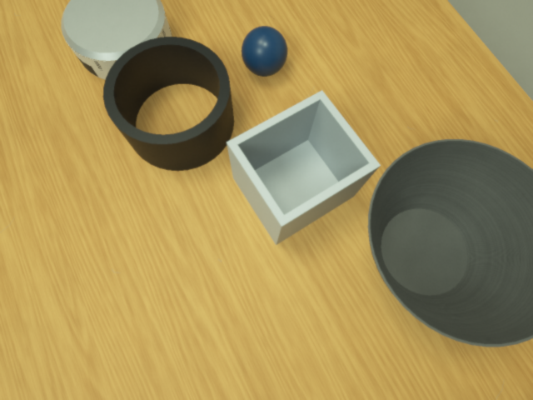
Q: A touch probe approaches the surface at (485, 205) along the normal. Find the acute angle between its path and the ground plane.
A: 26°.
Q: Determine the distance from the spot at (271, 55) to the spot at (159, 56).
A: 0.088 m.
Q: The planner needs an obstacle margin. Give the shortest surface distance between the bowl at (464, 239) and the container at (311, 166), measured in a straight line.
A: 0.004 m.
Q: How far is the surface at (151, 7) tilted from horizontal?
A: 0°.
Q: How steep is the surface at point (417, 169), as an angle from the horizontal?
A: 66°.
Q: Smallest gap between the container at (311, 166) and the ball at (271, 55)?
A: 0.059 m.
